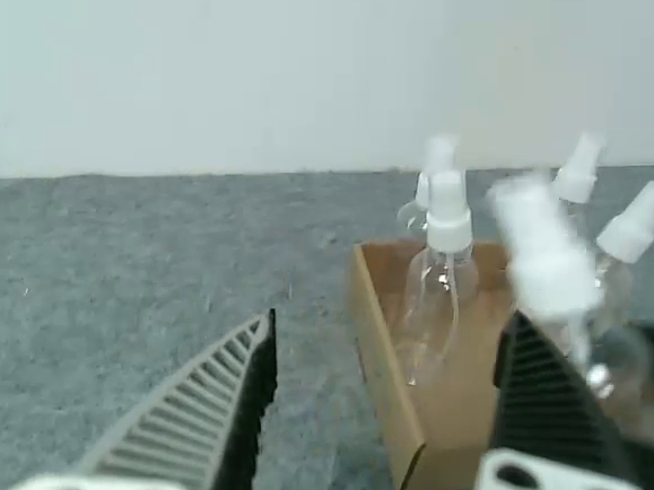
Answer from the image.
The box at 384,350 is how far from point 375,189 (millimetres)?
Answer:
Point 375,189 and the box at 384,350 sit about 205 millimeters from each other.
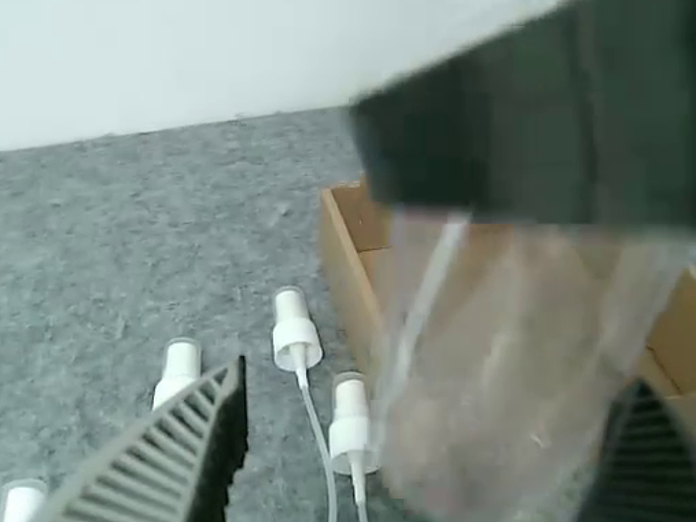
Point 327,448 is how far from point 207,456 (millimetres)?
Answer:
Point 207,456 and point 327,448 sit about 164 millimeters from each other.
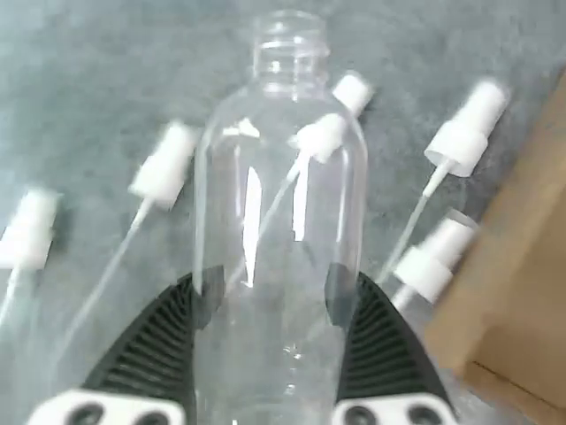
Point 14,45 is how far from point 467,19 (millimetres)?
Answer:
Point 467,19 and point 14,45 sit about 251 millimeters from each other.
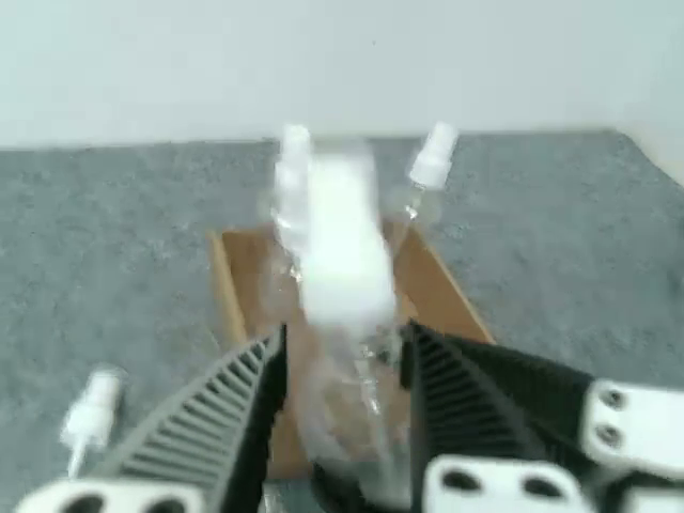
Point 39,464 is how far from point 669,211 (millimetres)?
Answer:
Point 669,211 and point 39,464 sit about 703 millimeters from each other.
